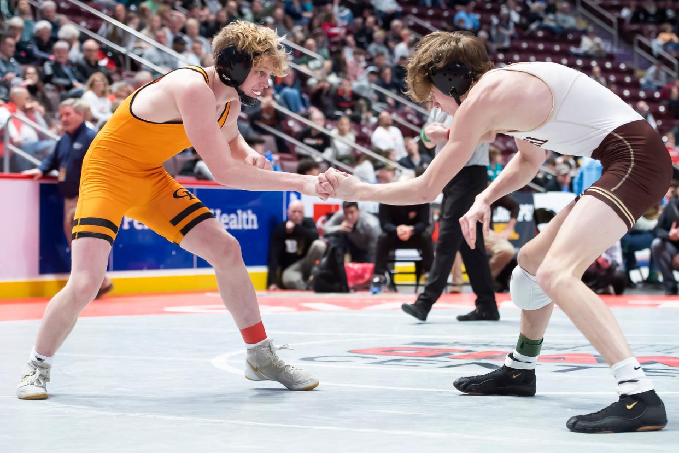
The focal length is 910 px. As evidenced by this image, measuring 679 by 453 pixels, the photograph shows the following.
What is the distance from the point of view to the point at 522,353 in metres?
3.85

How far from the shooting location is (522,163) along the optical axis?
3.82 meters

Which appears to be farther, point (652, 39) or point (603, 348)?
point (652, 39)

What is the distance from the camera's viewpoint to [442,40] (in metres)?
3.69

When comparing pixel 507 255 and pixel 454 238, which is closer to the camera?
pixel 454 238

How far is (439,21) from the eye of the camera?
70.9 ft

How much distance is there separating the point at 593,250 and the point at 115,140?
2048 mm

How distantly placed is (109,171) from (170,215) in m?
0.33

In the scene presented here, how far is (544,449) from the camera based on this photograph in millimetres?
2734

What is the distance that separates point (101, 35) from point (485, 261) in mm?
8225

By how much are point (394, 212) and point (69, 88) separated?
466cm

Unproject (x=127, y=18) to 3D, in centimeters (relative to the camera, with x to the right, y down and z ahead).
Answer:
(-324, -316, 1386)

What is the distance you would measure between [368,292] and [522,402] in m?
6.99

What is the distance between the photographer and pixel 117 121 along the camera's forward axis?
3.93 meters

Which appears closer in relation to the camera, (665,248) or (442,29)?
(665,248)

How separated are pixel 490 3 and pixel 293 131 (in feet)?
37.4

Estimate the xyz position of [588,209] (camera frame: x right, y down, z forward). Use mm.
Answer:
(868, -58, 3172)

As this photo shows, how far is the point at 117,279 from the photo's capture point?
9.97 m

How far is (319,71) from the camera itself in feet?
52.5

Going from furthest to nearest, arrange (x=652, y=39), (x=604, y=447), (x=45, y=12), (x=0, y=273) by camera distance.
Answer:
(x=652, y=39) → (x=45, y=12) → (x=0, y=273) → (x=604, y=447)

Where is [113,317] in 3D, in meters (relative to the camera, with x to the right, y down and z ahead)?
(-1.86, 0.74, 7.48)

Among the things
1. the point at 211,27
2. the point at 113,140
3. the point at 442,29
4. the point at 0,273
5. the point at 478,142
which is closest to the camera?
the point at 478,142

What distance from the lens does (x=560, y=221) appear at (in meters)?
3.56
